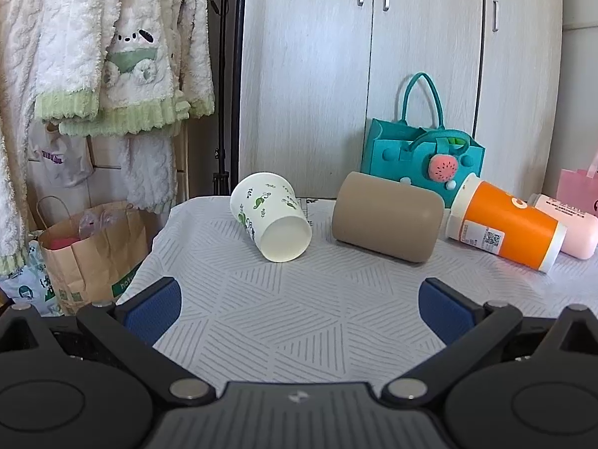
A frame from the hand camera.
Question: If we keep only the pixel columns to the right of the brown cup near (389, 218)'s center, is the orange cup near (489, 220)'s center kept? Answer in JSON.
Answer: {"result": "yes"}

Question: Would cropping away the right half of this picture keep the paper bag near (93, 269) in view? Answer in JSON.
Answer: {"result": "yes"}

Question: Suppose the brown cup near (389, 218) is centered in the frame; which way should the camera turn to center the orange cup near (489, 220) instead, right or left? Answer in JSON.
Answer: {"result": "right"}

